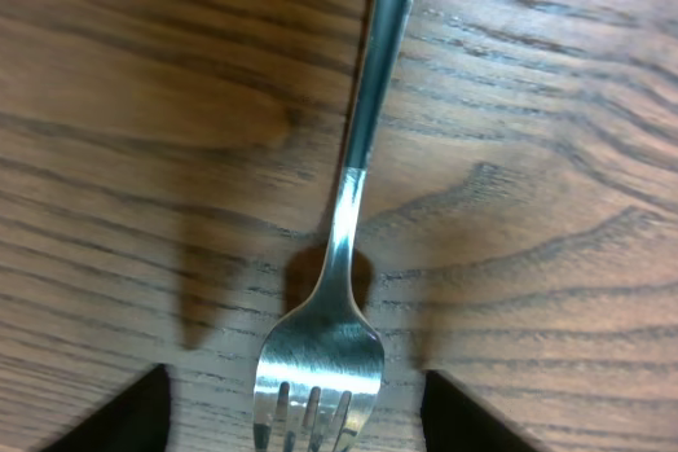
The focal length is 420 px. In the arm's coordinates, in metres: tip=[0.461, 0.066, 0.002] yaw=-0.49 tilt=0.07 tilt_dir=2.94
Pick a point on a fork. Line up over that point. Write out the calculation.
Fork: at (337, 260)
Going straight down, the gripper lands at: (294, 383)
Error right in the picture ~ 0.008 m
Error up in the picture ~ 0.032 m
Picture right, in the arm's axes = (cos(yaw), sin(yaw)) = (cos(-0.49), sin(-0.49)) = (0.882, -0.471)
Picture up, in the arm's axes = (-sin(yaw), cos(yaw)) = (0.471, 0.882)
Move = error right * picture right + error up * picture up = 0.008 * (0.882, -0.471) + 0.032 * (0.471, 0.882) = (0.022, 0.024) m
Target = tip + move = (0.461, 0.066) + (0.022, 0.024) = (0.483, 0.090) m
Distance to move = sqrt(0.022**2 + 0.024**2) = 0.033 m
Lined up before the move (within 0.02 m)? 0.033 >= 0.02, so no
